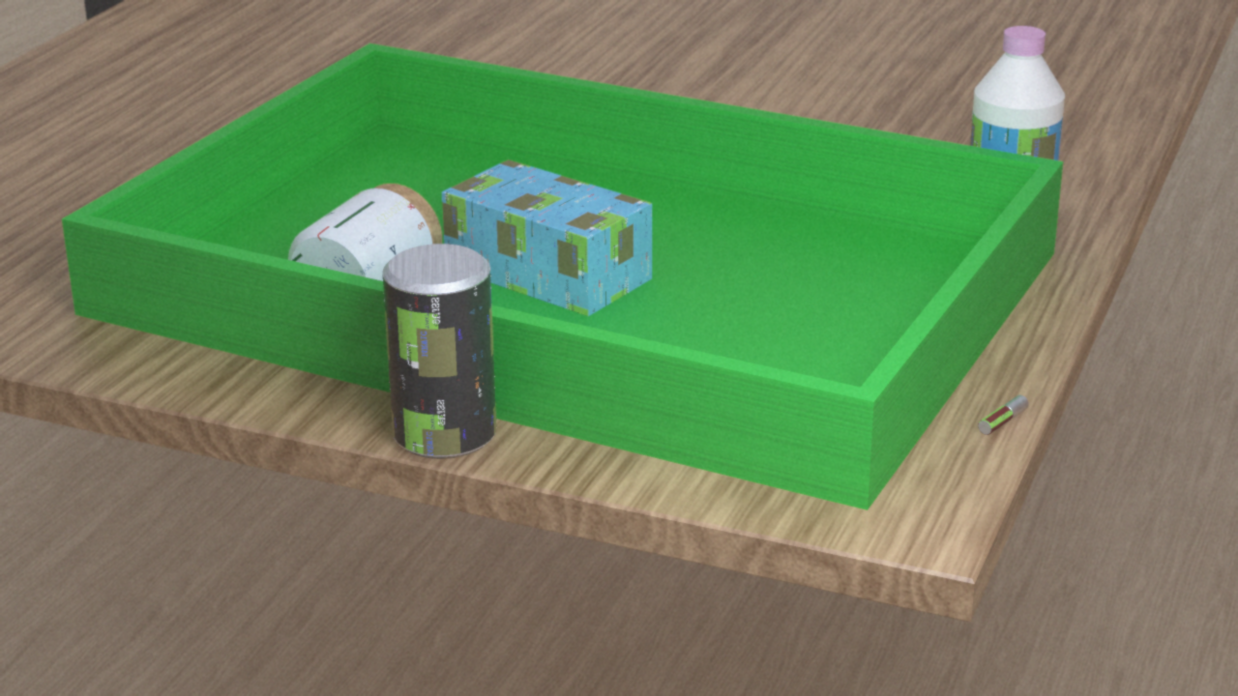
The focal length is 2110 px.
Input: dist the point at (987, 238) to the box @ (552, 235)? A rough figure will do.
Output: Approx. 1 ft
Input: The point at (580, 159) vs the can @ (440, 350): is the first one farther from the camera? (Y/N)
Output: Y
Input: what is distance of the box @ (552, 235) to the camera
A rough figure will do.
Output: Approx. 5 ft
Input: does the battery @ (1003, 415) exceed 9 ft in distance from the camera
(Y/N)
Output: N
